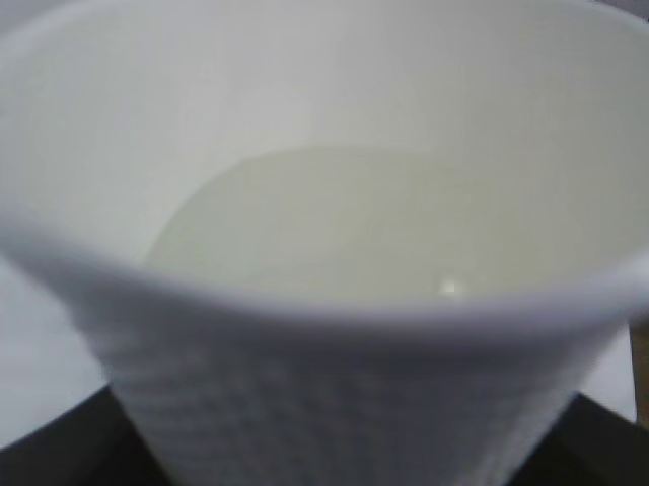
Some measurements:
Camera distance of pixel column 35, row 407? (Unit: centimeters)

approx. 28.1 cm

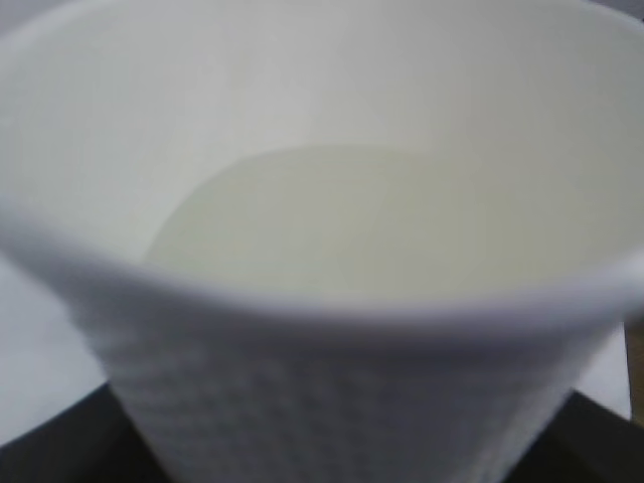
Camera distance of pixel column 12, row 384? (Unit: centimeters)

approx. 28.8 cm

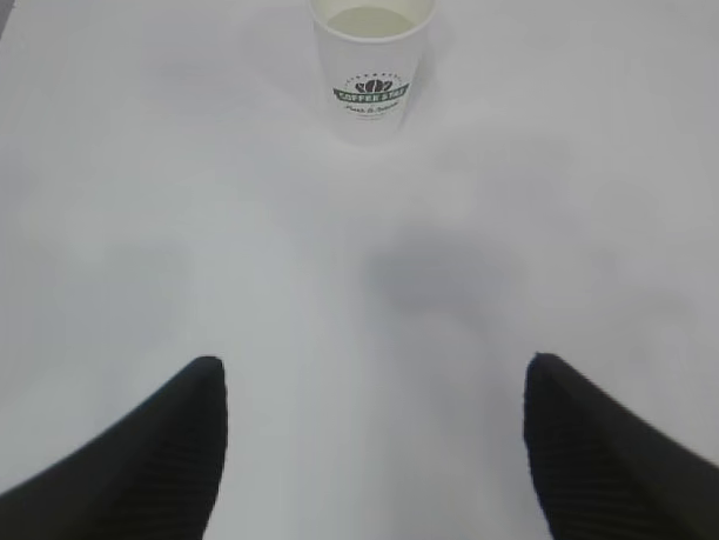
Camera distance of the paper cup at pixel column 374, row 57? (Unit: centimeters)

approx. 30.8 cm

